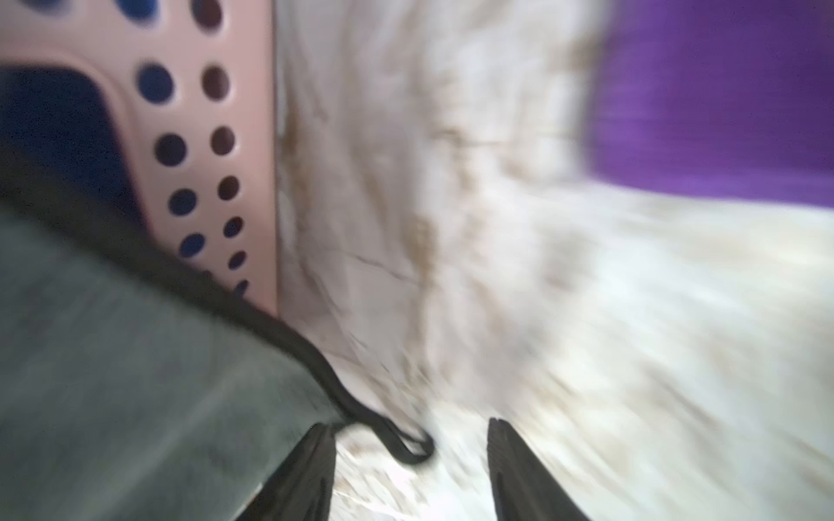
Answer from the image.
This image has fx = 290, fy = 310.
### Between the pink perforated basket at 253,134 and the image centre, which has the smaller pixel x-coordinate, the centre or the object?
the object

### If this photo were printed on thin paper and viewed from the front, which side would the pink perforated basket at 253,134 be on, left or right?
left

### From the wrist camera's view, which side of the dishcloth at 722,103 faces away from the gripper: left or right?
right

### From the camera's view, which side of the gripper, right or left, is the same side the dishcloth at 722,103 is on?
right

